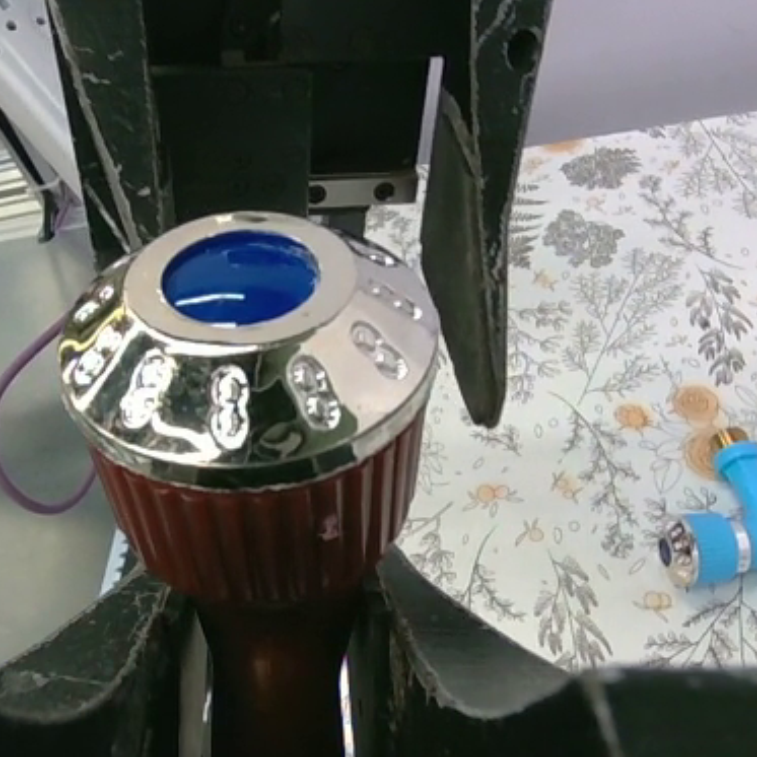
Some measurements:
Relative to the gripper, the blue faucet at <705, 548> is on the right.
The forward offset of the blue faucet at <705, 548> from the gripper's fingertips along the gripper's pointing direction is 12.7 cm.
